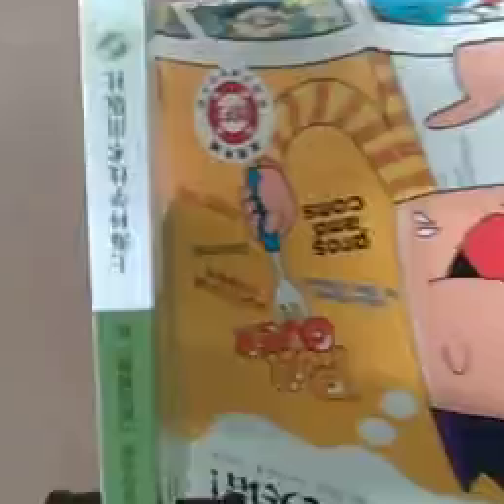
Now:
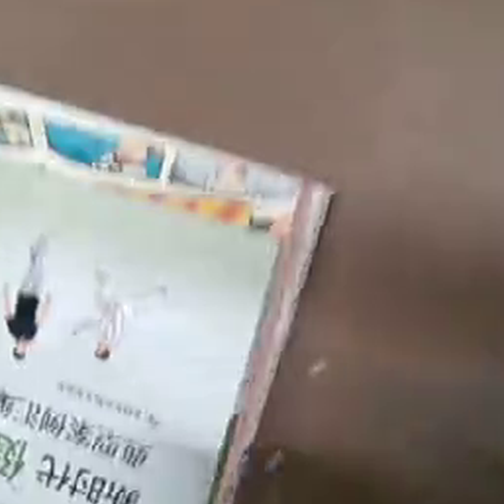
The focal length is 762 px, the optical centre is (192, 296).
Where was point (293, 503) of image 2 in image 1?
out of view
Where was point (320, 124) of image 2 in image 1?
out of view
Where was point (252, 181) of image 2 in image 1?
out of view
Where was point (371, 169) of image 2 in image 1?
out of view
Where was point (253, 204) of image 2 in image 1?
out of view
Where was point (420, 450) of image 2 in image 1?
out of view
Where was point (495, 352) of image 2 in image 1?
out of view
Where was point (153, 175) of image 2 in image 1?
out of view
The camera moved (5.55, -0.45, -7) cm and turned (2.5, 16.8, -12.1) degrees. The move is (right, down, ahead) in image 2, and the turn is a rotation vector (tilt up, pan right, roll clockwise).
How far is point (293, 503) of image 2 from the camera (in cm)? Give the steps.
Same point in image 1: out of view, so can't triangulate
Estimated depth: about 28.6 cm
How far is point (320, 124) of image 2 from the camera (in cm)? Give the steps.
Same point in image 1: out of view, so can't triangulate
Estimated depth: about 26.5 cm
